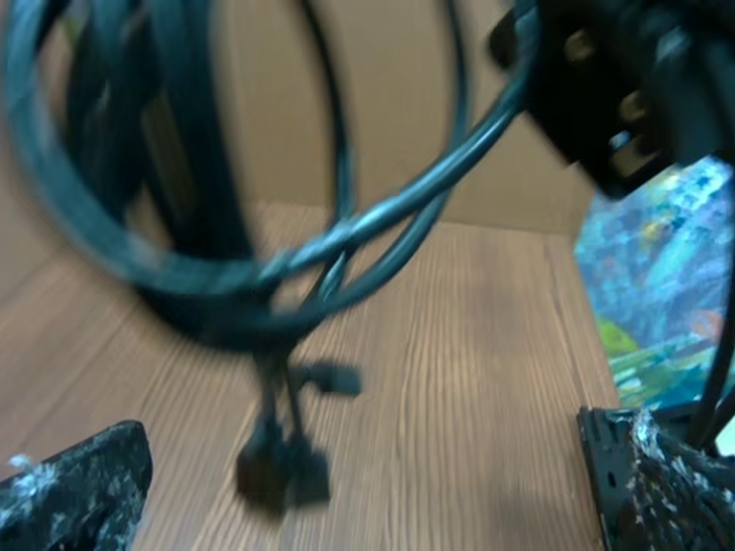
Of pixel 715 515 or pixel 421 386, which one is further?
pixel 421 386

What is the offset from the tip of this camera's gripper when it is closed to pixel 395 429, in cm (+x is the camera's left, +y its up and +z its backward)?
(-2.6, -13.4, -44.8)

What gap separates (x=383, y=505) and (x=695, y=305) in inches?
31.37

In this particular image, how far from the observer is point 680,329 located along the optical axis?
974 mm

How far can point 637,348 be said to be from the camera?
1.022 m

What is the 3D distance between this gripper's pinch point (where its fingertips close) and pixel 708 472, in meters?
0.052

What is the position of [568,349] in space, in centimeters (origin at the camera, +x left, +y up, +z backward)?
(-26.9, -9.9, -64.5)

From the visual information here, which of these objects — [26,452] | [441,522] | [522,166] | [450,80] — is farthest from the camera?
[522,166]

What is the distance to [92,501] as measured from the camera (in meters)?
0.078

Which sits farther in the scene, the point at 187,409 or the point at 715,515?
the point at 187,409

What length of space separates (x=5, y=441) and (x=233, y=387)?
22.3cm

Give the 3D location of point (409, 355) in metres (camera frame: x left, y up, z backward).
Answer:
(-0.054, -0.102, -0.630)

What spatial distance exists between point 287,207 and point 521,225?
1.387 feet

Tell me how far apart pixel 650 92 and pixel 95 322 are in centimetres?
70.3

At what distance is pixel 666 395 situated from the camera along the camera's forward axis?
108.4 cm

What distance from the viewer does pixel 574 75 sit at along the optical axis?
14.3 cm

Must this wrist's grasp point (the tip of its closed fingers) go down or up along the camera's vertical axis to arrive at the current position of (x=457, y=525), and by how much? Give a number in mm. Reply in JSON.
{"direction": "down", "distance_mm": 200}

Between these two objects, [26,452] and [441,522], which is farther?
[26,452]

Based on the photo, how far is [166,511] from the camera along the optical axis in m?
0.466

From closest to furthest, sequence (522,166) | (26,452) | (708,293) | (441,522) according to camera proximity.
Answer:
(441,522) → (26,452) → (522,166) → (708,293)

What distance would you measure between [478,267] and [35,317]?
0.621m

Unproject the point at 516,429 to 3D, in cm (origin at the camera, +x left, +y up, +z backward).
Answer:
(-16.7, -17.2, -54.4)

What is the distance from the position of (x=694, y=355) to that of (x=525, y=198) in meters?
0.546

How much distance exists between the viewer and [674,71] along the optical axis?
0.329ft

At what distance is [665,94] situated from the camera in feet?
0.336

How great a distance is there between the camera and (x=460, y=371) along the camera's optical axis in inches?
24.04

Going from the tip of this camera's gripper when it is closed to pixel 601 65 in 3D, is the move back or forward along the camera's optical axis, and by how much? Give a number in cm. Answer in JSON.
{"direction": "forward", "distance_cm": 4.1}
